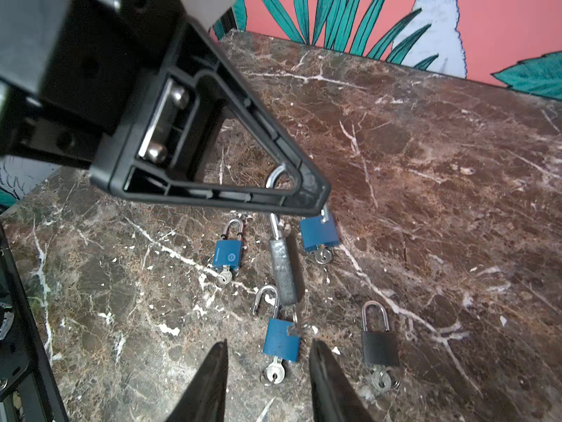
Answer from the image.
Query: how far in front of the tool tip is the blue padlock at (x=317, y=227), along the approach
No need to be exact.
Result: roughly 20 cm
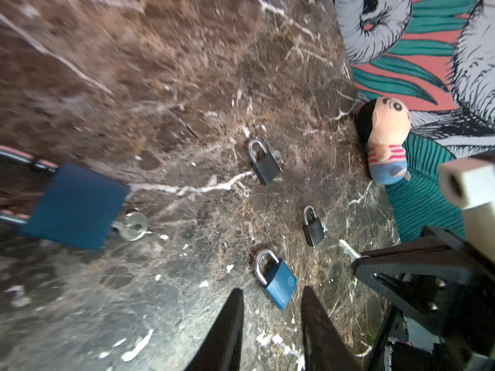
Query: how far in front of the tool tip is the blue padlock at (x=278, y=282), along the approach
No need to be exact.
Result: roughly 10 cm
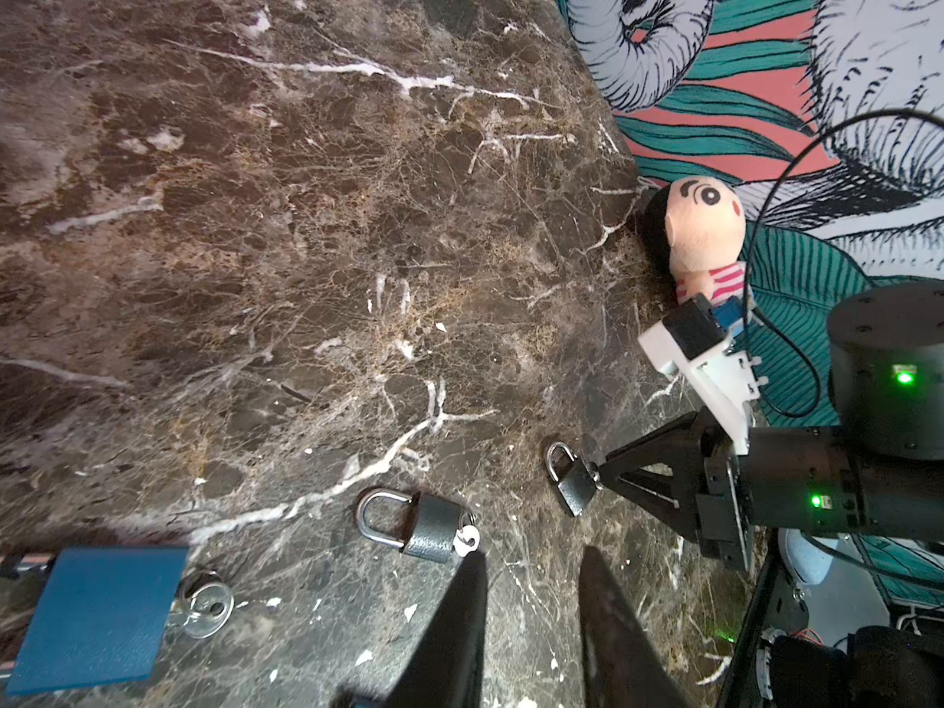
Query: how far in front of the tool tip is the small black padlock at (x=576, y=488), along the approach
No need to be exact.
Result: roughly 16 cm
